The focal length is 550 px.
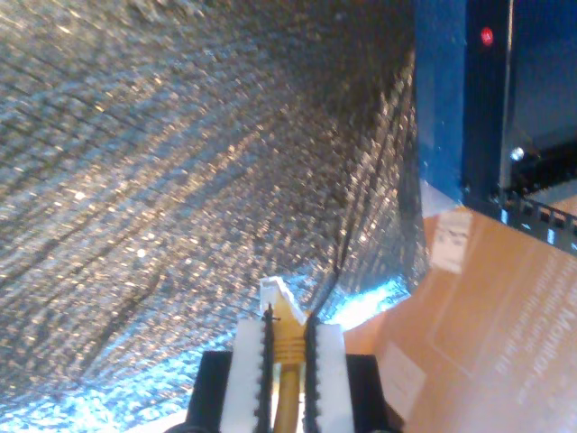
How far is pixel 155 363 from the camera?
1.078 feet

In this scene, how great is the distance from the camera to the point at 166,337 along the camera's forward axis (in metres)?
0.326

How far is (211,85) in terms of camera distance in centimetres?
30.6

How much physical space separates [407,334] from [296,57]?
3.704 ft

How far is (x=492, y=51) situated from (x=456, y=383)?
0.971 meters

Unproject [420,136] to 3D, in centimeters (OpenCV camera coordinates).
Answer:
(9.9, -6.2, 43.6)

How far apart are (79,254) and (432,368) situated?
1.123m

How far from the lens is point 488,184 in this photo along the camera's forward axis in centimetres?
44.5

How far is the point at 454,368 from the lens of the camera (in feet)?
4.024

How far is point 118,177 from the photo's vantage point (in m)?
0.294

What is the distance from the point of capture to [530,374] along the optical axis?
1082 mm

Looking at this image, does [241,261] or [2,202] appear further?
[241,261]

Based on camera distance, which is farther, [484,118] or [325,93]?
[484,118]

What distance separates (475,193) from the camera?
459mm

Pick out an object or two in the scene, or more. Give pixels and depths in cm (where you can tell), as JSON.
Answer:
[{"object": "yellow cable", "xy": [288, 383]}, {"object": "red light", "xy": [488, 36], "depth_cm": 40.7}, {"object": "black bubble mat", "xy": [180, 180], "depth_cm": 31.0}]

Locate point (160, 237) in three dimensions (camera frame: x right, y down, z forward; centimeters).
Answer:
(-7.6, 1.3, 31.1)

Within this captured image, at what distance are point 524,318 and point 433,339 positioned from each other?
0.237 m

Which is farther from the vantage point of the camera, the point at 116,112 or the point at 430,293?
the point at 430,293
